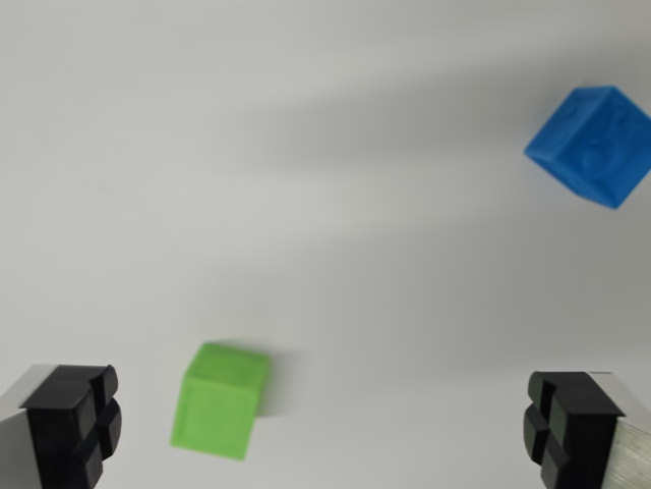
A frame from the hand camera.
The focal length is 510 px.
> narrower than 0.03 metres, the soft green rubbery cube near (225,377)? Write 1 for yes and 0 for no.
0
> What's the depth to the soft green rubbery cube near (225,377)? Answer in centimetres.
34.4
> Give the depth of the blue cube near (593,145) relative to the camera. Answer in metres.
0.289
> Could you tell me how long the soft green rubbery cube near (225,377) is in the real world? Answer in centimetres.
7.5
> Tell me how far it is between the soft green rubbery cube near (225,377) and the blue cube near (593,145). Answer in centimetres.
26.6
